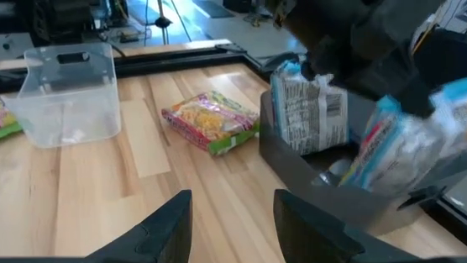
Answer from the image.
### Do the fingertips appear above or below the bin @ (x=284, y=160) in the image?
below

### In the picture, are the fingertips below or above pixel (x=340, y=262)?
above

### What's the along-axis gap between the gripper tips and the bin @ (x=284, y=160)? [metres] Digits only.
0.203

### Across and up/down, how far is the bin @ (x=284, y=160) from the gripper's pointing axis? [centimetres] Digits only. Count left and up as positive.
(-7.6, -6.5)

